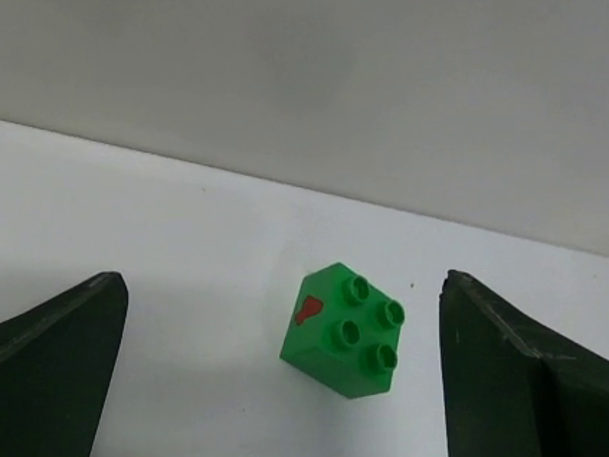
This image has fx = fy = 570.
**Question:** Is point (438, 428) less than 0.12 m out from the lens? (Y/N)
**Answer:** N

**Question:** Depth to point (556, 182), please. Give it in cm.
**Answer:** about 24.5 cm

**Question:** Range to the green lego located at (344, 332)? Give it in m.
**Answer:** about 0.175 m

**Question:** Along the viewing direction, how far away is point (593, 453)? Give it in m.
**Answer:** about 0.067 m

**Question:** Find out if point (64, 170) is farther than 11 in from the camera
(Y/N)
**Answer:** N

